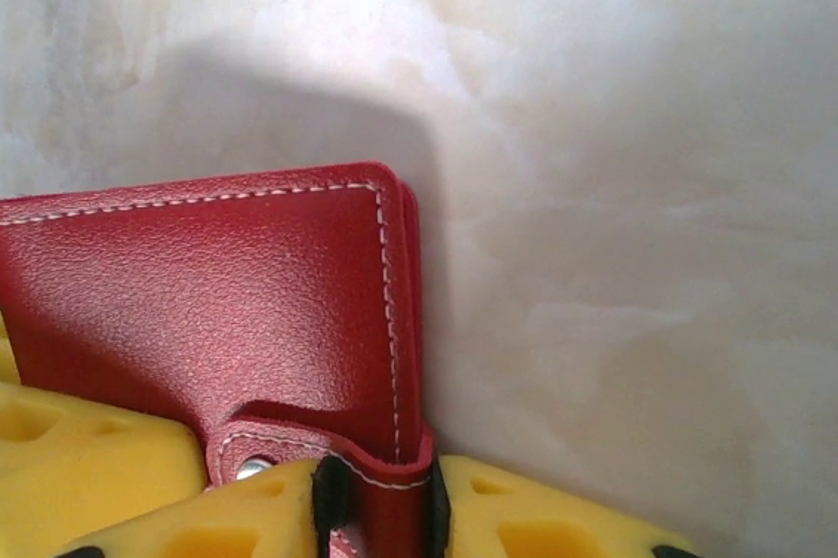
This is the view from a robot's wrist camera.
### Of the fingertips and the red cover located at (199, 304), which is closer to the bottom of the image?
the fingertips

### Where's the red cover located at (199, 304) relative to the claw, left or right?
left

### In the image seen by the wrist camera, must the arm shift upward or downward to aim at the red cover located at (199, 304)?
up

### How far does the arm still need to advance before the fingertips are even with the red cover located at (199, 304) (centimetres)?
1.5 cm

